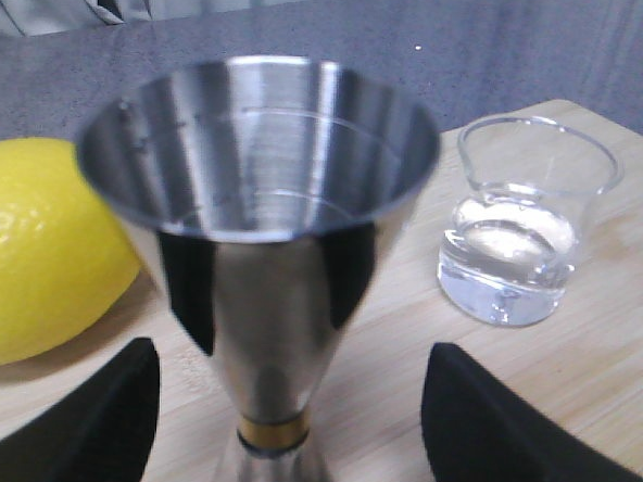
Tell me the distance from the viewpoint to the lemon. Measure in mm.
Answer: 151
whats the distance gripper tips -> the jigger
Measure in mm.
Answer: 47
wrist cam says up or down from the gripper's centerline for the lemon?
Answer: up
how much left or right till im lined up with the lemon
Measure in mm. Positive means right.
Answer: -71
